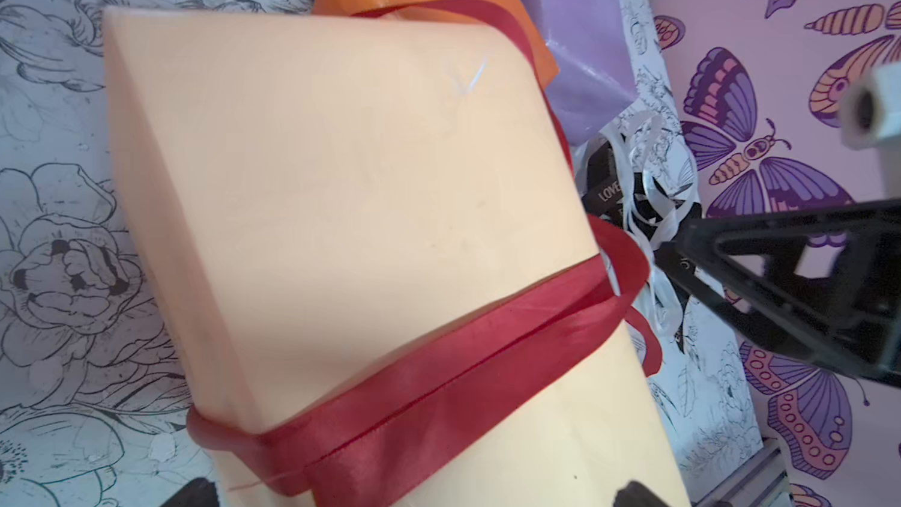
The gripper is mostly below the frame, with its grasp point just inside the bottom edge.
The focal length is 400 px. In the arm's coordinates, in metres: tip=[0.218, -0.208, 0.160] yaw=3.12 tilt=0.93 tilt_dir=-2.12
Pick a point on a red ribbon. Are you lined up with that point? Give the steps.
Red ribbon: pixel (367, 445)
Spot straight below the gripper: (382, 490)
Offset right in the picture ≈ -0.004 m
Offset up in the picture ≈ 0.011 m
Picture right, in the arm's axes = (cos(yaw), sin(yaw)) = (cos(3.12), sin(3.12)) = (-1.000, 0.022)
Picture up, in the arm's axes = (-sin(yaw), cos(yaw)) = (-0.022, -1.000)
Move = offset right × picture right + offset up × picture up = -0.004 × (-1.000, 0.022) + 0.011 × (-0.022, -1.000) = (0.004, -0.011) m
New position = tip + move = (0.218, -0.208) + (0.004, -0.011) = (0.222, -0.219) m
Distance to move = √(0.004² + (-0.011)²) = 0.012 m
Lined up (within 0.02 m)? 0.012 < 0.02, so yes
